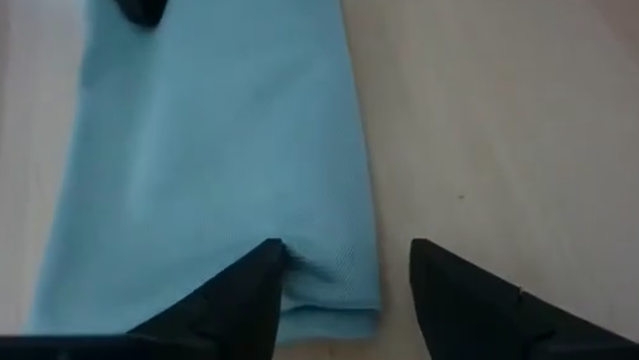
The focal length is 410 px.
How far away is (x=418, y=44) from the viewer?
13.1cm

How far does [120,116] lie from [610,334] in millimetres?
162

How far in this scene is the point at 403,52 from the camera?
13.2cm

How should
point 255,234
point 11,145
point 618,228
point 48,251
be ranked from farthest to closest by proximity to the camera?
point 11,145, point 48,251, point 255,234, point 618,228

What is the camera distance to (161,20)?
0.164m

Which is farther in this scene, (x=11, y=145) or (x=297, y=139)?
(x=11, y=145)

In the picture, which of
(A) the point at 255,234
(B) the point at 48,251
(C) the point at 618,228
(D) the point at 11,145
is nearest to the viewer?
(C) the point at 618,228

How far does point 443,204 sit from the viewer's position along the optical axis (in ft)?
0.366

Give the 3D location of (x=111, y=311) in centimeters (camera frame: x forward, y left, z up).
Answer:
(13.0, 6.8, -4.3)

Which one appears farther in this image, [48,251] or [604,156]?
[48,251]

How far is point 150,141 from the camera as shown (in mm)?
147

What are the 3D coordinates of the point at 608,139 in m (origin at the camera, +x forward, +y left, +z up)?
(0.104, -0.074, 0.010)

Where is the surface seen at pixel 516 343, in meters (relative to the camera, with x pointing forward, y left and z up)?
(0.061, -0.030, -0.025)

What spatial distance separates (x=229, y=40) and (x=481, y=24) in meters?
0.087

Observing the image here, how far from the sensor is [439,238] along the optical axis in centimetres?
10.9

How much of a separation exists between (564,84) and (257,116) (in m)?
0.092

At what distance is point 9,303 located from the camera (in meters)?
0.150

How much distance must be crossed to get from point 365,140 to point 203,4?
0.090 metres

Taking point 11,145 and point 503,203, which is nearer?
point 503,203

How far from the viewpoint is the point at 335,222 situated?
115 mm

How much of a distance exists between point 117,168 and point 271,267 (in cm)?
9.2

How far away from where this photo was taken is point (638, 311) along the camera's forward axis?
9.0cm

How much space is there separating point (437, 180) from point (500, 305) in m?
0.051
